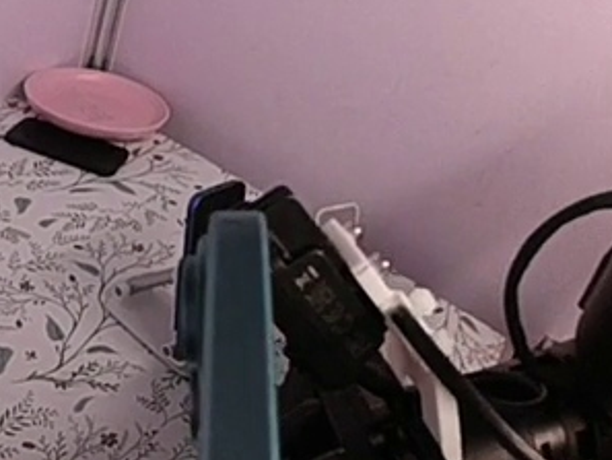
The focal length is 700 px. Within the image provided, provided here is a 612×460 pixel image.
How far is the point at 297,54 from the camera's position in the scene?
863mm

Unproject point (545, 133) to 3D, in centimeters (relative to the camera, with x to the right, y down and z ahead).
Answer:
(27.0, -10.9, 75.9)

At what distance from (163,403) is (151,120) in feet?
1.56

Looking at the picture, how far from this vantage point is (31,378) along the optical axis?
51.9 centimetres

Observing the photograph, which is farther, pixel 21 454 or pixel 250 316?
pixel 21 454

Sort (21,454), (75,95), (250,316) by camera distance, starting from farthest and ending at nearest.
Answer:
(75,95) → (21,454) → (250,316)

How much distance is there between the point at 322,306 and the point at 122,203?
630mm

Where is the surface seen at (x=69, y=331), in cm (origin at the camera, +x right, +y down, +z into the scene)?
(-20.3, 8.7, 57.7)

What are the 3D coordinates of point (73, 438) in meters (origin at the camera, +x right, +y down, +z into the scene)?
(-0.172, 0.156, 0.488)

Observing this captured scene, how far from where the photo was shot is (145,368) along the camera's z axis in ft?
1.89

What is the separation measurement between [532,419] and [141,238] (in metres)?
0.57

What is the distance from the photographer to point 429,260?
87.6 centimetres

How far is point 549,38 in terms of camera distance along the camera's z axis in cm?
72.2

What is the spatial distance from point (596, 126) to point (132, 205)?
52.4cm

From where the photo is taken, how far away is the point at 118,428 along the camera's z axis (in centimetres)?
51.3

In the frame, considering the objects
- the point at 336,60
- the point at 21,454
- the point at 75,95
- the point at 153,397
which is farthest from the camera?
the point at 75,95

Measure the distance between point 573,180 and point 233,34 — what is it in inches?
18.25

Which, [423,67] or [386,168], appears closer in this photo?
[423,67]

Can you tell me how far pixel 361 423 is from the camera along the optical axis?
0.699 feet

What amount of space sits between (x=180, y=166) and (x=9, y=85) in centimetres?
26.1

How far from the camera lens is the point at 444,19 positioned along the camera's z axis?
2.516 feet

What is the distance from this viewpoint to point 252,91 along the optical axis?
909mm

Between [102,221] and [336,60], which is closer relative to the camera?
[102,221]
